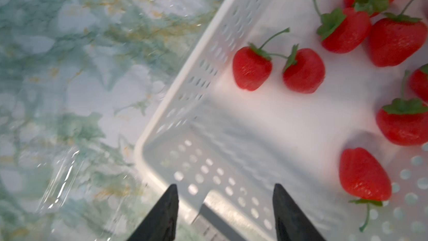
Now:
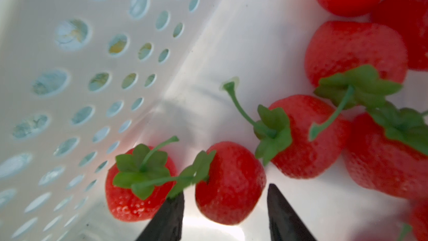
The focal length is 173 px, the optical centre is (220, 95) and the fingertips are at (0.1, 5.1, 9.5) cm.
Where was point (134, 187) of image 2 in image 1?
[260, 52]
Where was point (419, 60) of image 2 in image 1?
out of view
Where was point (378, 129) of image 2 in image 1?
[386, 19]
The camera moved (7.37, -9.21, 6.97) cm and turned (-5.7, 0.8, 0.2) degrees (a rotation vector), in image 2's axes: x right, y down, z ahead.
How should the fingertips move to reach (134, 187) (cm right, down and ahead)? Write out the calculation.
Match in image 1: (260, 52)
Lens distortion: small, but non-square pixels can throw off triangulation
Estimated depth ≈ 8.0 cm
Right of the camera ≈ -4.0 cm
Down from the camera ≈ 4.0 cm
From the fingertips = (right, down, depth) - fingertips = (-4.0, 4.0, 8.0) - (0.1, 5.1, 9.5) = (-4.1, -1.1, -1.5) cm
Would the fingertips close on that exact spot? maybe
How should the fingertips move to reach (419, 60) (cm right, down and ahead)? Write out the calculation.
Match in image 1: out of view, so can't triangulate
Estimated depth ≈ 7.6 cm
Right of the camera = (x - centre x) · depth / focal length = (419 - 220) · 7.6 / 173 = 8.7 cm
Down from the camera = (y - centre y) · depth / focal length = (60 - 95) · 7.6 / 173 = -1.5 cm
From the fingertips = (right, down, depth) - fingertips = (8.7, -1.5, 7.6) - (0.1, 5.1, 9.5) = (8.6, -6.6, -1.9) cm
Would the fingertips close on that exact spot? no
